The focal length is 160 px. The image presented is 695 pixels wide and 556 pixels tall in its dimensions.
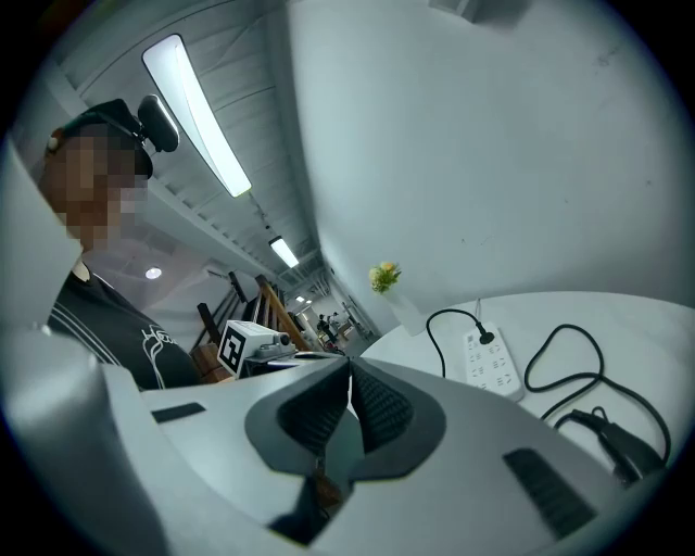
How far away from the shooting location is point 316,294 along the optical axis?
437.1cm

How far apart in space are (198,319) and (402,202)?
12.356ft

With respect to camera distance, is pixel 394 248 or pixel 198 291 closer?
pixel 394 248

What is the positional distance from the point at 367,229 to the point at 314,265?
3.281 meters

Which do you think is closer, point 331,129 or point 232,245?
point 331,129

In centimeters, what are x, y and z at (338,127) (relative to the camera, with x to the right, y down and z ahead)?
(-5.5, -73.3, 63.3)

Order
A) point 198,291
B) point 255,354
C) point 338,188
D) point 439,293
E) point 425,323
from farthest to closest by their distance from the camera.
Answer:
point 198,291 → point 338,188 → point 439,293 → point 425,323 → point 255,354

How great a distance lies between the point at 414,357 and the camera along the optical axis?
0.511 m

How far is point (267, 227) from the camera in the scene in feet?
7.451

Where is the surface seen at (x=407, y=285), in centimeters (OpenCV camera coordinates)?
(37.3, 4.5, 101.8)

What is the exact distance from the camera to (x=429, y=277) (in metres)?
0.772

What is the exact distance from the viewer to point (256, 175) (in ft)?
4.703

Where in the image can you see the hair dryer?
(628,453)

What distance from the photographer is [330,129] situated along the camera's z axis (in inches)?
27.23

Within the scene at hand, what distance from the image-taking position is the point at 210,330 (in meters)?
2.519

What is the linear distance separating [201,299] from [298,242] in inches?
98.29

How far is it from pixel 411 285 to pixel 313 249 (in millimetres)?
3041

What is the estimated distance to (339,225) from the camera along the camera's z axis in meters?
1.526
